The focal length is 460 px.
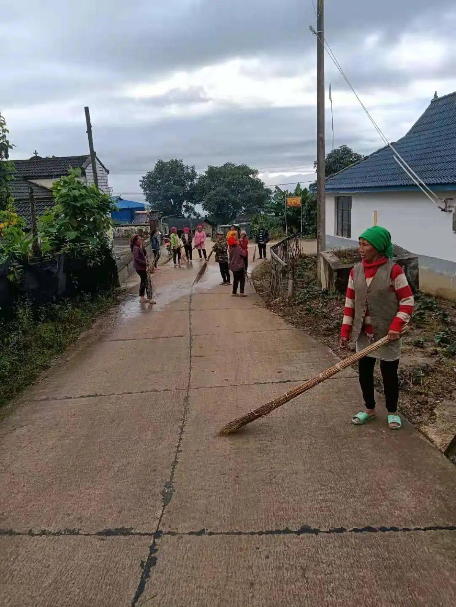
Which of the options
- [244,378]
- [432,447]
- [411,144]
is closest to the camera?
[432,447]

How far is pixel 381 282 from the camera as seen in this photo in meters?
3.48

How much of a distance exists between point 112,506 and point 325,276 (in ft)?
24.6

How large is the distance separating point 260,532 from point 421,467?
4.11 ft

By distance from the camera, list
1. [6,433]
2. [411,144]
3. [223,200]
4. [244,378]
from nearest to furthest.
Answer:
[6,433] < [244,378] < [411,144] < [223,200]

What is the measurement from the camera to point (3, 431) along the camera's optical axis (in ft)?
13.8

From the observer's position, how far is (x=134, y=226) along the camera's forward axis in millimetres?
31766

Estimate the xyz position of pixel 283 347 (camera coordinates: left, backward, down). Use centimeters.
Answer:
(-74, -618, 59)

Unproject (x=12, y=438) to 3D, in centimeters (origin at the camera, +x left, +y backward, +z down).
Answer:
(189, -405, 118)

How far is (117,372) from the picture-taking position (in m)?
5.58

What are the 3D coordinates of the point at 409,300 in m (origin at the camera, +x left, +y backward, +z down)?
(-1.34, -3.42, -0.02)

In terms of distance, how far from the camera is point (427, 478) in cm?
304

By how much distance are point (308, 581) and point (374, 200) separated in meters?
10.8

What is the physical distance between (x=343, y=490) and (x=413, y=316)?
4.99 m

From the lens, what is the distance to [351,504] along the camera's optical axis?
2.84 m

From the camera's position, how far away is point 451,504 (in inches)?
109

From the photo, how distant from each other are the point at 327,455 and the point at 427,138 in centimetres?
1002

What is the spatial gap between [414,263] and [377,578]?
24.5ft

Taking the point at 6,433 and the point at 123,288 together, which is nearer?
the point at 6,433

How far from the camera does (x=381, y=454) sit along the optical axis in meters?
3.37

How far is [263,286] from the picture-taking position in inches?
476

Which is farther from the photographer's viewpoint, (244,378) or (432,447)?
(244,378)
